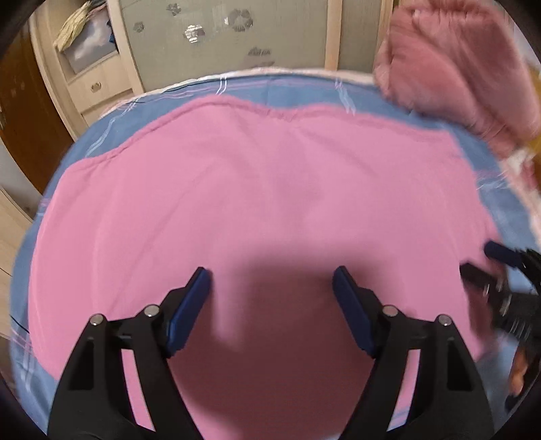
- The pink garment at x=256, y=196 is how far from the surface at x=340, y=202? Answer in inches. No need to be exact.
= 2
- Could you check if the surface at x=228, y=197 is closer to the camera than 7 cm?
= No
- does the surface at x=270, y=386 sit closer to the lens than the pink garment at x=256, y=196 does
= Yes
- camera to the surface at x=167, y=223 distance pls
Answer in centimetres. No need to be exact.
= 13
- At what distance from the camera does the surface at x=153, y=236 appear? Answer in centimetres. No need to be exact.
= 13
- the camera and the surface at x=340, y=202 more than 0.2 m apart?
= No
